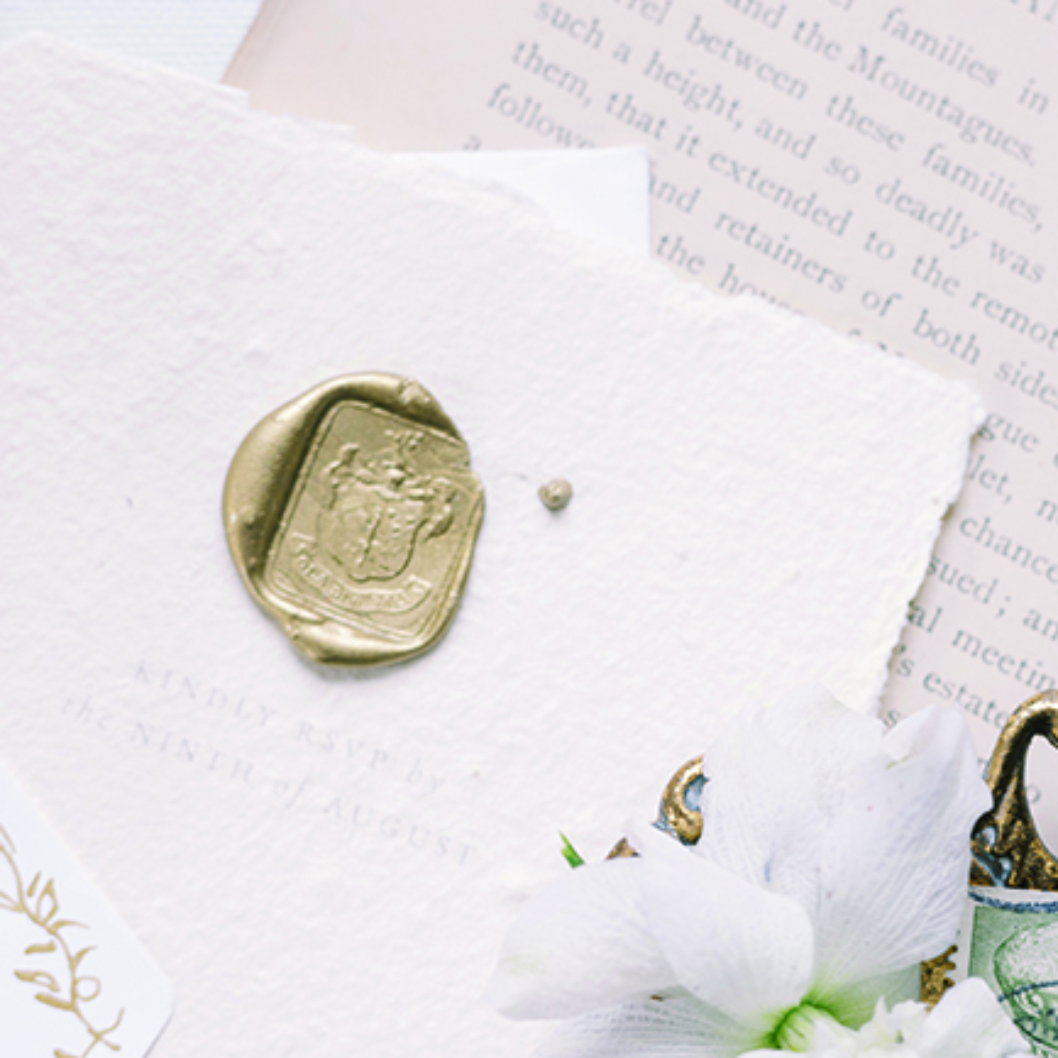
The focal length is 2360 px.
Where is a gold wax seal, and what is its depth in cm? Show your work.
Location: (355, 519)
Edge pixels: (350, 375), (360, 663)
Apparent size = √((360 − 350)² + (663 − 375)²) = 288 px
Actual size ≈ 2.8 cm
Distance from the camera = focal length × actual size / apparent size = 2360 × 2.8 / 288 = 22.9 cm
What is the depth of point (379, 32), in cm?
23.7
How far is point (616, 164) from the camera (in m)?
0.237
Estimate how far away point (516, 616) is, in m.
0.231
